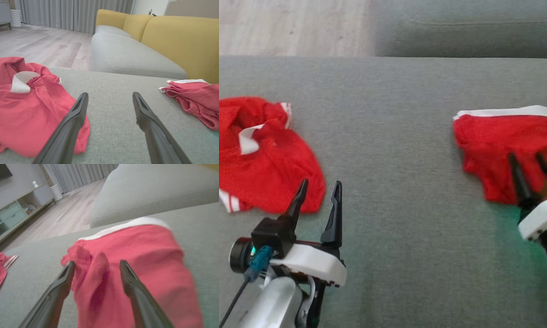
Comparing how far the spot at (205, 189) and the red garment near (138, 255) are from the camera, the nearer is the red garment near (138, 255).
The spot at (175, 213) is at a depth of 27 centimetres.
The spot at (48, 210) sits 250 centimetres from the camera.
In camera coordinates, the spot at (8, 179) has a depth of 201 centimetres.
The camera's distance to the spot at (25, 227) comes out to 212 centimetres.
The camera's distance to the spot at (144, 204) comes out to 45 centimetres.
Seen from the camera, the spot at (209, 320) lies at a depth of 10 centimetres.
